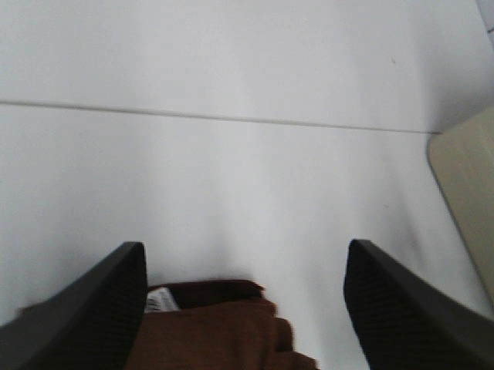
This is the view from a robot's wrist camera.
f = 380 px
Query: How far is the small white tag at pixel (160, 301) from me, looking through this camera?
Result: The camera is separated from the small white tag at pixel (160, 301) by 26 cm.
Query: Gripper needs to face the small white tag at pixel (160, 301). What's the shift across and up/down?
Result: The end effector points straight at the small white tag at pixel (160, 301) after shifting 6 cm left and 10 cm down.
